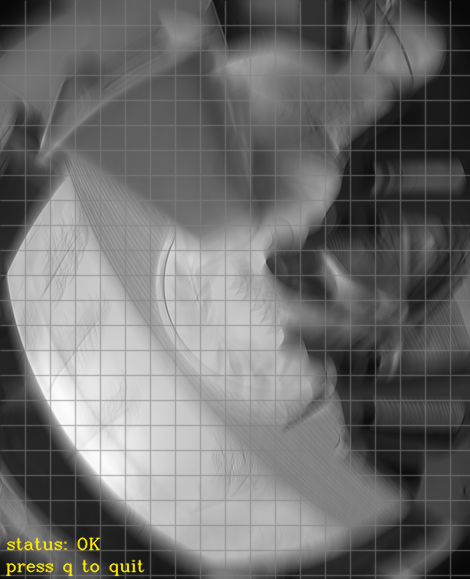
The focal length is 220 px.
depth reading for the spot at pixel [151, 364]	0.19 m
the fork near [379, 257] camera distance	0.15 m
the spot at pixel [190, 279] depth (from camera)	0.18 m
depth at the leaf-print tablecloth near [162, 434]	0.18 m
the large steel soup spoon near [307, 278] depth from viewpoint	0.14 m
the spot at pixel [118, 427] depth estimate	0.19 m
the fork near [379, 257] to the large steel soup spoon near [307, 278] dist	0.08 m
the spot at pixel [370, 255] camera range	0.15 m
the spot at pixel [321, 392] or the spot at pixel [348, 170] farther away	the spot at pixel [321, 392]
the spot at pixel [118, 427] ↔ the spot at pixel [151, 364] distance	0.10 m
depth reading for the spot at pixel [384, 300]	0.15 m
